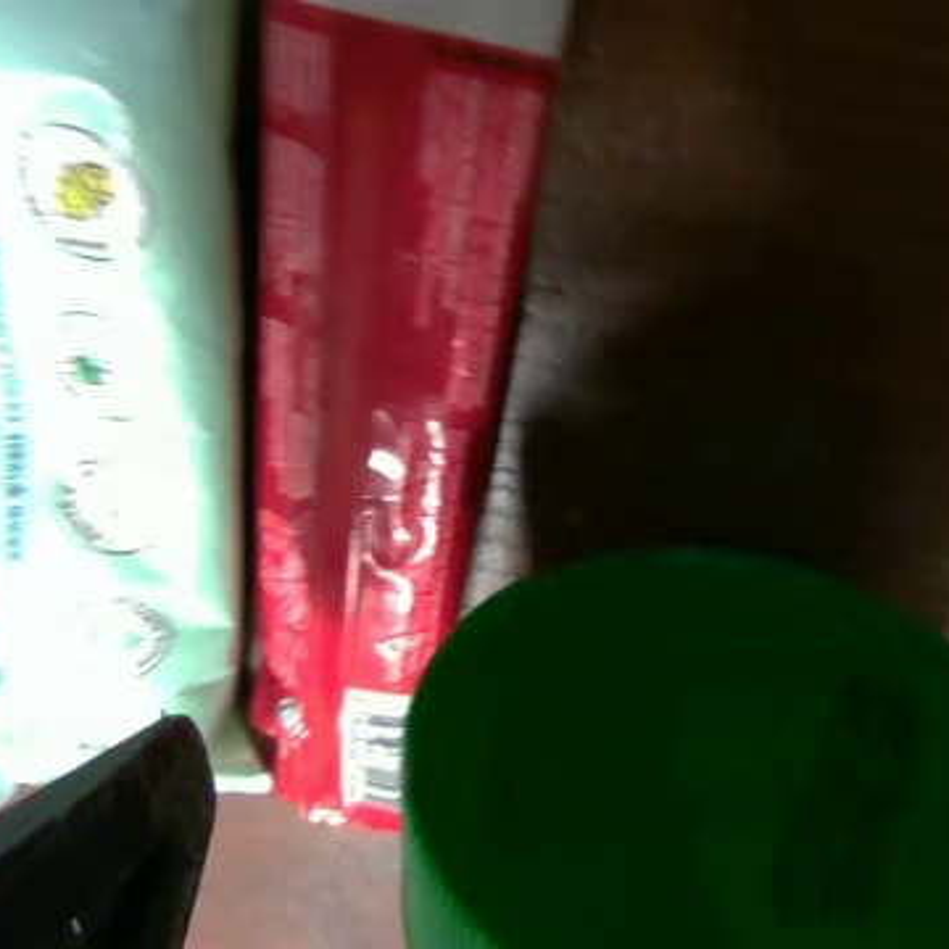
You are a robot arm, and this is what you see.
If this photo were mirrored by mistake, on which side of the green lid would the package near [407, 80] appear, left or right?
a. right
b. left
a. right
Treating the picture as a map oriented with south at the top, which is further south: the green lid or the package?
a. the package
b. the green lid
a. the package
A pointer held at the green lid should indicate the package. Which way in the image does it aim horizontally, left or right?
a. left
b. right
a. left
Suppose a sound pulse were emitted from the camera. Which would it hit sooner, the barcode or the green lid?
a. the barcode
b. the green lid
b. the green lid
